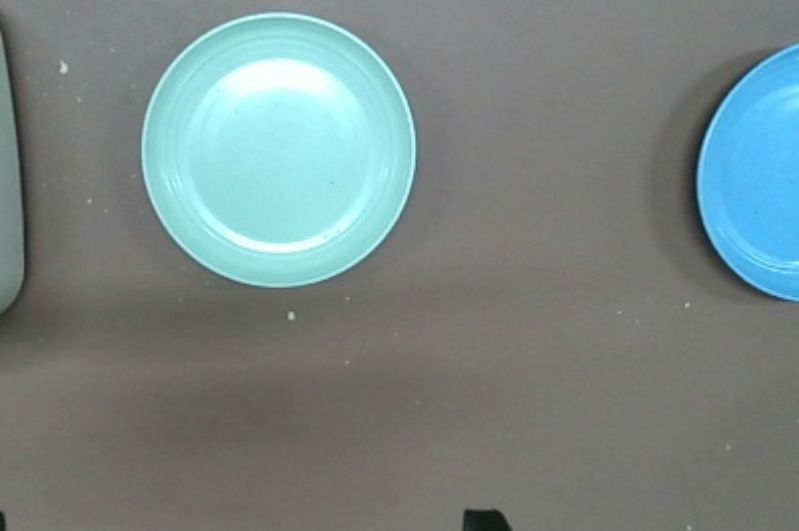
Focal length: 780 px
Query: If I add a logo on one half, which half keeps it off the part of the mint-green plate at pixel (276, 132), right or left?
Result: Right
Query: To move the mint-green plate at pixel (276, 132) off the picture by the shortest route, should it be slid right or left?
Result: Left
